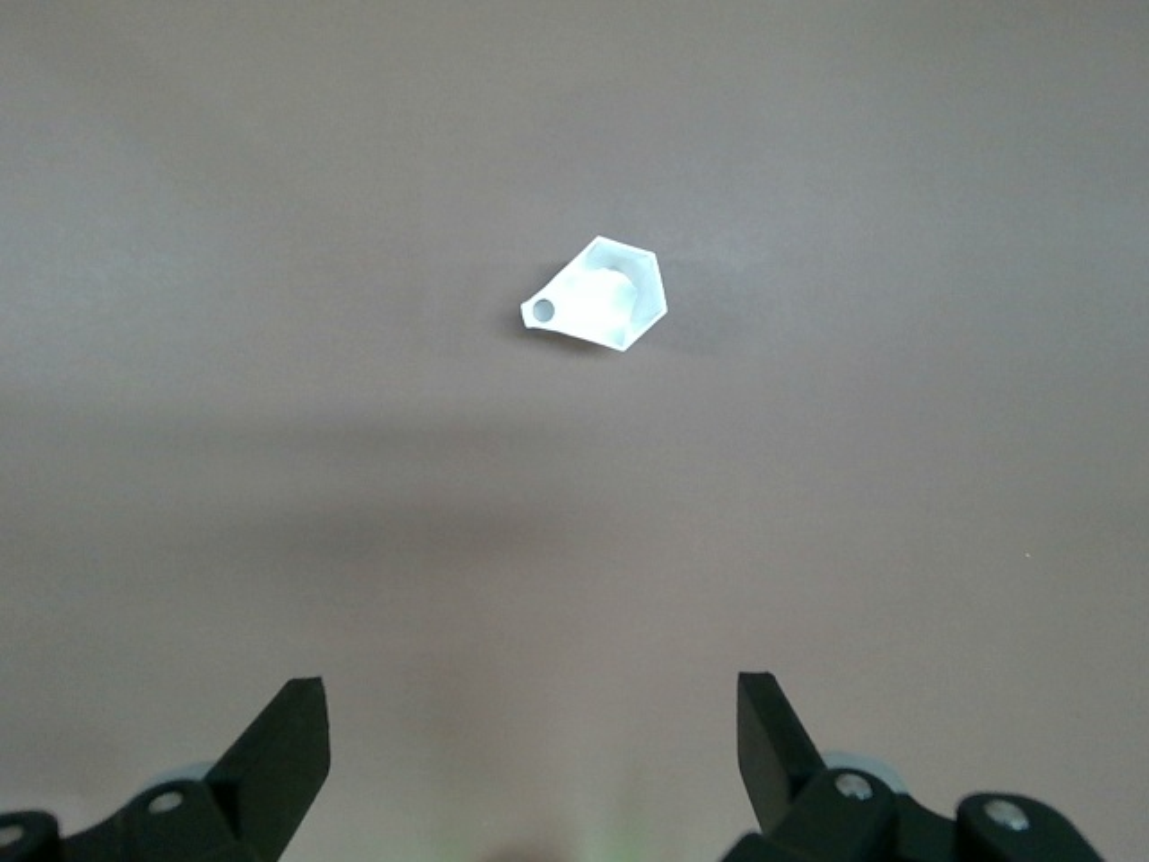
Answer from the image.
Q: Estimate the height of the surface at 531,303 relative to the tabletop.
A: It's 3.5 cm up.
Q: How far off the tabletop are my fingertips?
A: The tips are 47.8 cm up.
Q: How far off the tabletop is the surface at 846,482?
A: It's 0.0 cm up.
